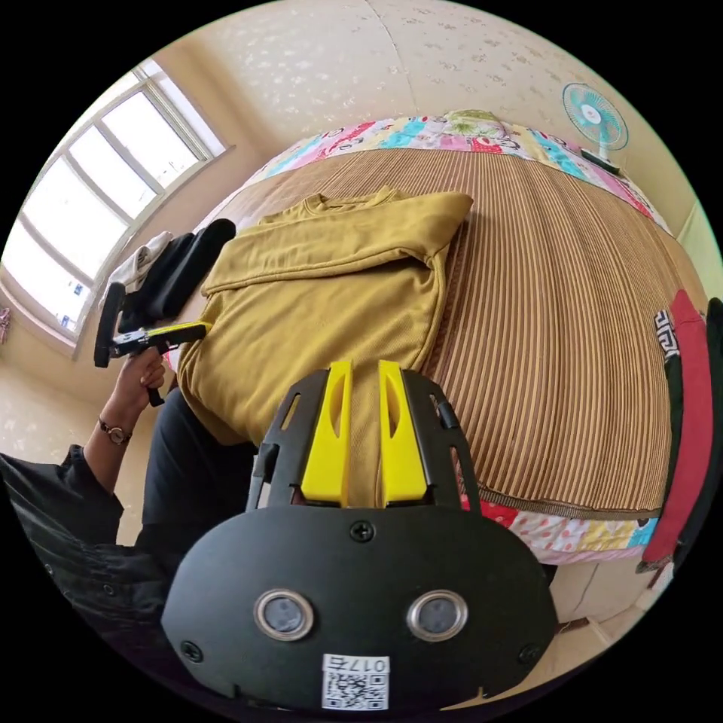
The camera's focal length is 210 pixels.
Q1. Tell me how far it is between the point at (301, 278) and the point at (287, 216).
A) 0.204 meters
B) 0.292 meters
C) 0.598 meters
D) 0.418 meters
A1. B)

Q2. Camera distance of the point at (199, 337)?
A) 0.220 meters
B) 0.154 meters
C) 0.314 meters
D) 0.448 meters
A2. C)

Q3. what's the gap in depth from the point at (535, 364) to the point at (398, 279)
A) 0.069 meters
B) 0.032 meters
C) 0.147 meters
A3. A)

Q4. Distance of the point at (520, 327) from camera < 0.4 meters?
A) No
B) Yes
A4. B)

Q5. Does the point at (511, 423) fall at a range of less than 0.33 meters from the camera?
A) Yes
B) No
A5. A)

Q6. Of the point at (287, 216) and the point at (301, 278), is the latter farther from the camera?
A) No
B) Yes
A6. A)

